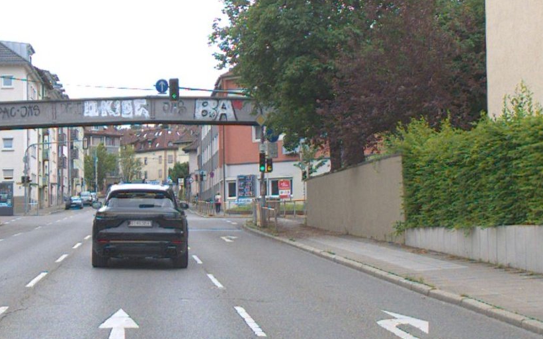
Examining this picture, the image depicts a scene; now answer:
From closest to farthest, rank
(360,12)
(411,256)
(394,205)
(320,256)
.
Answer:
1. (411,256)
2. (320,256)
3. (394,205)
4. (360,12)

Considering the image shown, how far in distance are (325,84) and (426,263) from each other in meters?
17.2

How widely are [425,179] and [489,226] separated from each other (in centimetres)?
511

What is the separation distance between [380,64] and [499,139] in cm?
1267

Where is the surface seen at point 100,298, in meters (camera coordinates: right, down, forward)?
(-2.47, 1.78, 15.30)

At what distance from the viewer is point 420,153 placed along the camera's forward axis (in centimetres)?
2626

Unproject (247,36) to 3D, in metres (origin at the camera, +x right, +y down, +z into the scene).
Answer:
(-0.88, -4.66, 39.21)

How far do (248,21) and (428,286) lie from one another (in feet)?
75.9

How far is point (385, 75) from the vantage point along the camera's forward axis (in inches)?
1256

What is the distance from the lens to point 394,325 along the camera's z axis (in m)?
12.7

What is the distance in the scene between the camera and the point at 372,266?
21.2 metres

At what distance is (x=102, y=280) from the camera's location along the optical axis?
18.4 metres

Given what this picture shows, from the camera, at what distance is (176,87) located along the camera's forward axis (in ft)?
157

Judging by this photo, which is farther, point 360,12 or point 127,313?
point 360,12

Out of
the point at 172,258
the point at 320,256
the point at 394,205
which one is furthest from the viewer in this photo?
the point at 394,205

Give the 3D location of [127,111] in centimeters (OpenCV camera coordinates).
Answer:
(-733, -282, 5387)

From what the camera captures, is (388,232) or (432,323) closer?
(432,323)

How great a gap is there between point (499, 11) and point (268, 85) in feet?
43.8

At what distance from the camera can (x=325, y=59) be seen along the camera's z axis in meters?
33.8

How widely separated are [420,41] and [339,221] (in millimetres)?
6770

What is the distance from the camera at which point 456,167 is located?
2284 cm

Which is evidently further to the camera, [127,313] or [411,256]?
[411,256]

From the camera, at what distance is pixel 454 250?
75.9ft
